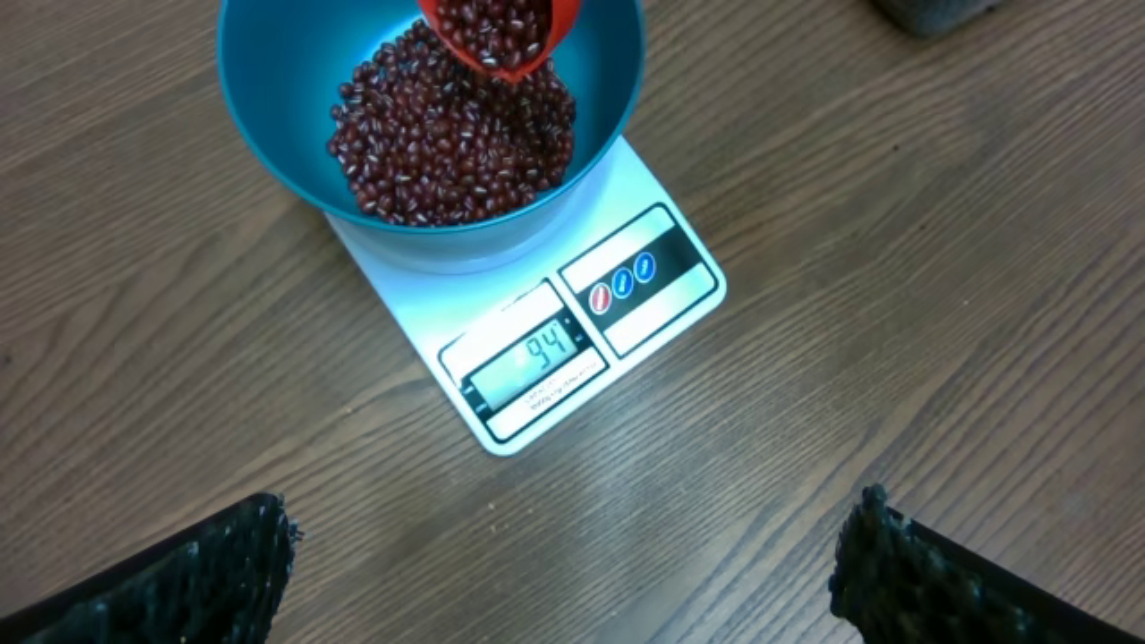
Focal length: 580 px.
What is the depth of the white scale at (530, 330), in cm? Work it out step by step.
Actual span ≈ 15.2 cm
Edge pixels: (412, 341), (654, 175)
Apparent span = √((654 - 412)² + (341 - 175)²) = 293 px
Distance from the camera = focal length × actual span / apparent span = 580 × 15.2 / 293 = 30.1 cm
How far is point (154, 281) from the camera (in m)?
0.307
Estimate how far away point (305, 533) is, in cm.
28.7
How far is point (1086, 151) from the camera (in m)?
0.355
